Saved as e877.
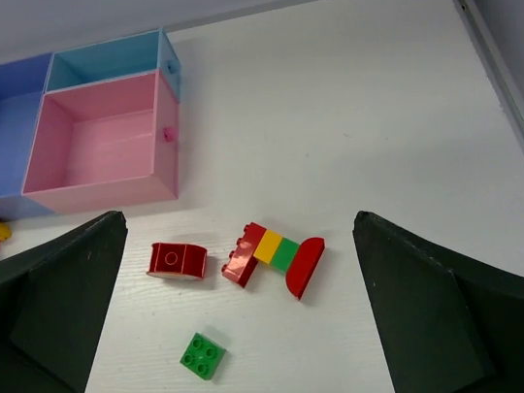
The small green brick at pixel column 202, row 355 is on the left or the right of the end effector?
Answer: Left.
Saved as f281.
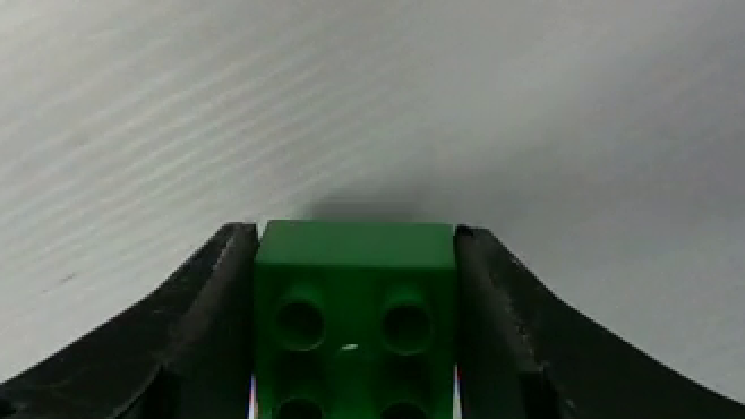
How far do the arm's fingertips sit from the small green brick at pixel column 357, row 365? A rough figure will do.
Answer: 20 millimeters.
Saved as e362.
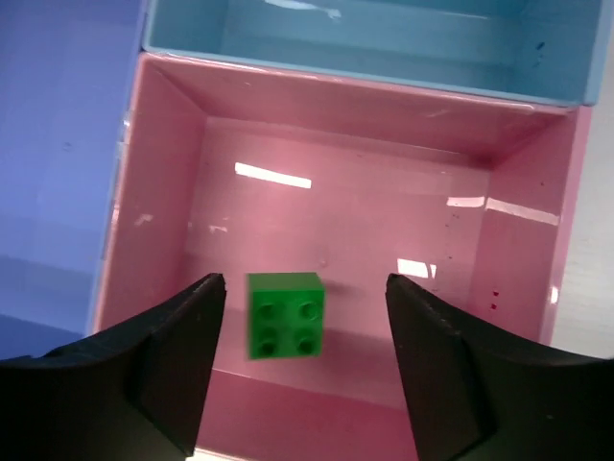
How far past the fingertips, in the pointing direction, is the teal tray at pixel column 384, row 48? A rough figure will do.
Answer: 126 millimeters.
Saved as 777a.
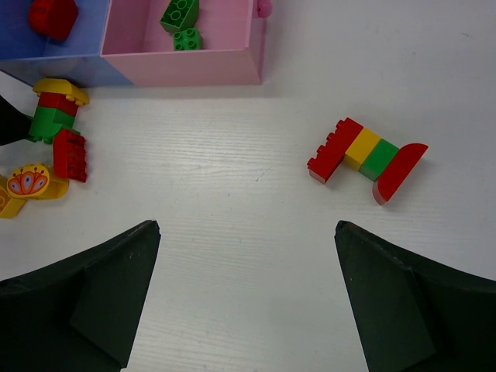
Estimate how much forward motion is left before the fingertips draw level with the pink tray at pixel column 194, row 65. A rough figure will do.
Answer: 229 millimeters.
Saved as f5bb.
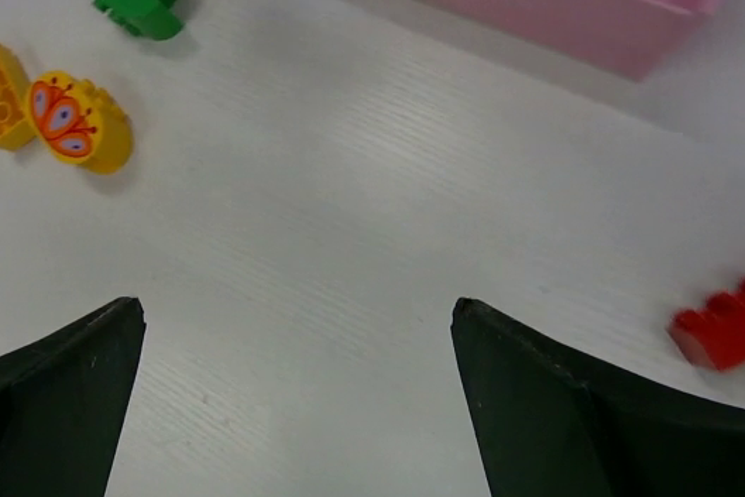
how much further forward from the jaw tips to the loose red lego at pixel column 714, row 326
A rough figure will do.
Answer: 40 millimeters.
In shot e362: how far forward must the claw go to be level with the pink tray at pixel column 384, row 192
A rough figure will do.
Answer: 67 millimeters.
